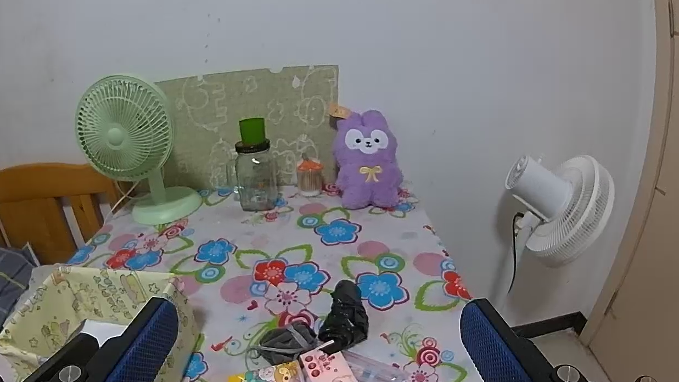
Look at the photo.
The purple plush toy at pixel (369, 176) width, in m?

I'd say 0.123 m.

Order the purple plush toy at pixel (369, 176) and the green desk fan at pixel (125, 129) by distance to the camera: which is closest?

Should be the green desk fan.

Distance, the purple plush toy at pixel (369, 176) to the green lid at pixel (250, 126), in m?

0.257 m or so.

